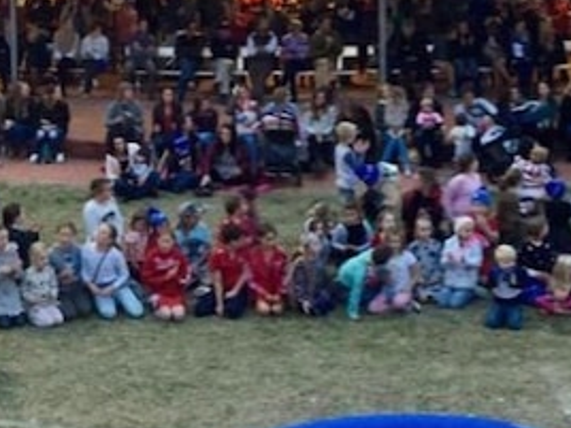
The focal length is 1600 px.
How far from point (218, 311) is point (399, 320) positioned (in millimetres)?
1455

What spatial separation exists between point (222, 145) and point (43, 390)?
20.9ft

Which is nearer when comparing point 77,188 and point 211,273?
point 211,273

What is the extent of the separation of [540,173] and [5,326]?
15.9 ft

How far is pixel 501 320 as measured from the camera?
41.4 feet

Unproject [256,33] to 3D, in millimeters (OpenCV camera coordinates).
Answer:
(-369, -2318, 20448)

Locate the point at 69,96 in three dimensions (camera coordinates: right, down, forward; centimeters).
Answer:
(-300, -163, 2208)

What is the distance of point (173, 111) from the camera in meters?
17.3

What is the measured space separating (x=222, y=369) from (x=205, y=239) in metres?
2.11

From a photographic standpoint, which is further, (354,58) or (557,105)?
(354,58)

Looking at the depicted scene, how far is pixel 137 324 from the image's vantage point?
12704mm

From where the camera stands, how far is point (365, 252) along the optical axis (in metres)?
13.2

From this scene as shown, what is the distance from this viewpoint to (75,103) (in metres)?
21.5

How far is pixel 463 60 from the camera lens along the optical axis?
20.6 meters

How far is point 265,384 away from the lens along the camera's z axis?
36.9ft

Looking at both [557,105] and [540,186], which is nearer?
[540,186]

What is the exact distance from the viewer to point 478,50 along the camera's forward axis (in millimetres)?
20853

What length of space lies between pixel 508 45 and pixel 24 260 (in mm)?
9836

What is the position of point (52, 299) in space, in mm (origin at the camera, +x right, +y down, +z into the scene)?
(-1840, 673, 12572)

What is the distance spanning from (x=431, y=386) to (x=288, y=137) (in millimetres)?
6349

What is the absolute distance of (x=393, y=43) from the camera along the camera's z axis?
69.7ft

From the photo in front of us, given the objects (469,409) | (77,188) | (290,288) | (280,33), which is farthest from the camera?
(280,33)

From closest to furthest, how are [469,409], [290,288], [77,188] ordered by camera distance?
[469,409]
[290,288]
[77,188]
